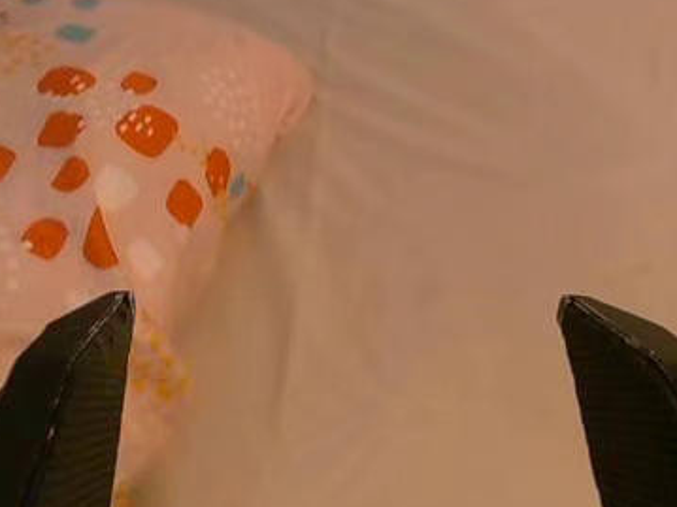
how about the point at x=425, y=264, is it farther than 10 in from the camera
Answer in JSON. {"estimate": true}
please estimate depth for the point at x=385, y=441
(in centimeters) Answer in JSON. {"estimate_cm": 43.8}
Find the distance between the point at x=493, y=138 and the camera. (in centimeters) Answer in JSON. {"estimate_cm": 60.6}
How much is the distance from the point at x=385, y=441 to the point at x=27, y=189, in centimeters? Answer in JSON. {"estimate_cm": 23.6}
